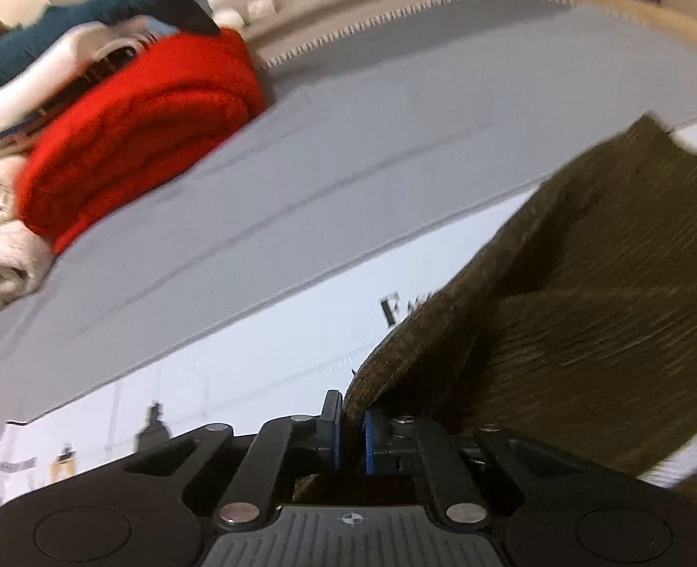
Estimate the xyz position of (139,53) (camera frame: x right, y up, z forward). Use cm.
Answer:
(-44.3, 50.1, 63.0)

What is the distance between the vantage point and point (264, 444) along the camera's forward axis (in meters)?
0.082

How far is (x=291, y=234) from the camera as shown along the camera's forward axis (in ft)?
1.353

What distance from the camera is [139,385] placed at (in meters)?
0.356

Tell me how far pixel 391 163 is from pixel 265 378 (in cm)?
27.6

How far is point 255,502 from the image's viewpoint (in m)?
0.058

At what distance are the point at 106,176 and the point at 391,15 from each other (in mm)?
941

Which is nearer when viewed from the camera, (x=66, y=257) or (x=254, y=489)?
(x=254, y=489)

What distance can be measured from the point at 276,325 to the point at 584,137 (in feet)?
1.230

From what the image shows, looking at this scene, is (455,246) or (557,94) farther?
(557,94)

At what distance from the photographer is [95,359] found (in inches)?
16.81

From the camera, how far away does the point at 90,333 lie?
0.473 metres

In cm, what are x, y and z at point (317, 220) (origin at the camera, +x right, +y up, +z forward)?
(-3.3, 6.8, 41.1)

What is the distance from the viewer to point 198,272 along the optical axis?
44.0cm

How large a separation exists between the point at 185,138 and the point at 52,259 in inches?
18.63

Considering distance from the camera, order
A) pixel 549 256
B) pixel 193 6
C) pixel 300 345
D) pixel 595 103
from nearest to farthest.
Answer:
pixel 549 256 → pixel 300 345 → pixel 595 103 → pixel 193 6

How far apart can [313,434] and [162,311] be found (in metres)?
0.391

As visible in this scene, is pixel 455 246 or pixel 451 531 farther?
pixel 455 246

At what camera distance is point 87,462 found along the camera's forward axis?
31.3cm

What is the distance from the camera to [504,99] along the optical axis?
17.32 inches

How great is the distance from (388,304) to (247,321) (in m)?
0.137

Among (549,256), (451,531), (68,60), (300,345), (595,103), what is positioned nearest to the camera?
(451,531)

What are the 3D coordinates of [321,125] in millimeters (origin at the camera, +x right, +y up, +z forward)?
(-43, 250, 575)
